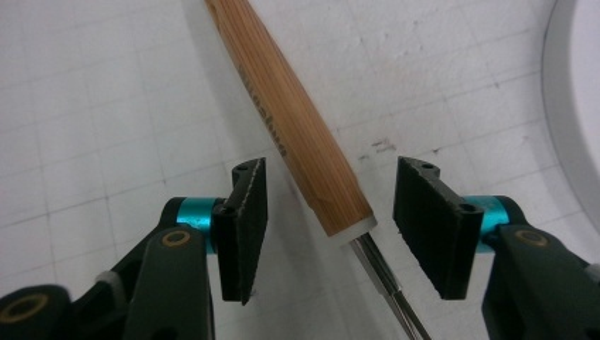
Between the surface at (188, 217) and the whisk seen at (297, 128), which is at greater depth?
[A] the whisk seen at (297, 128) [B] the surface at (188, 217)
A
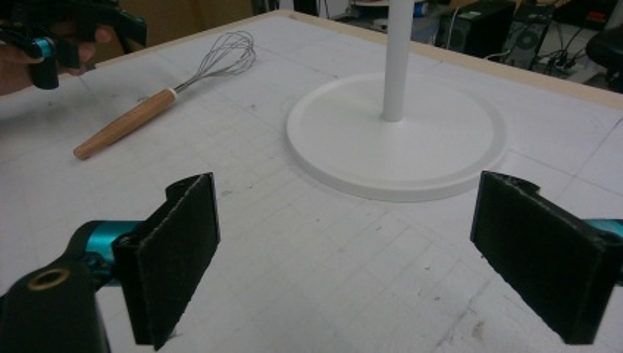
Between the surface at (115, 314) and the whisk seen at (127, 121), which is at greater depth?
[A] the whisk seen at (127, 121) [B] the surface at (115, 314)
A
